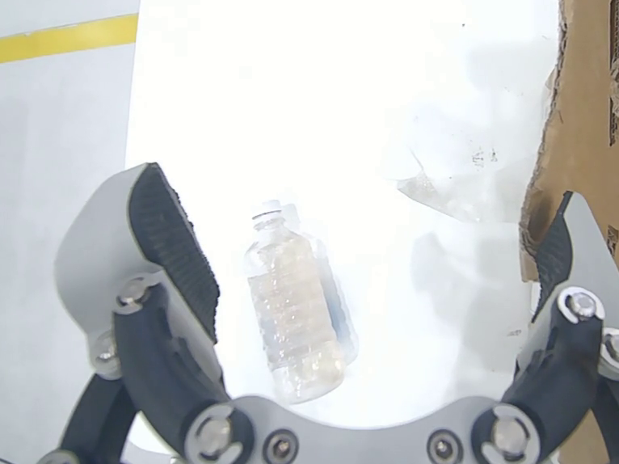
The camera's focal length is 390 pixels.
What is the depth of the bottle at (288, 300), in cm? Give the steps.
True span ~ 18.3 cm
Endpoints: (261, 206), (316, 397)
Apparent span = sqrt((316 - 261)**2 + (397 - 206)**2) = 199 px
Distance = focal length * true span / apparent span = 390 * 18.3 / 199 = 35.9 cm
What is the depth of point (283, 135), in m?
0.419
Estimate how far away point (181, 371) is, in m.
0.075
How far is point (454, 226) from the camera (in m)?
0.375
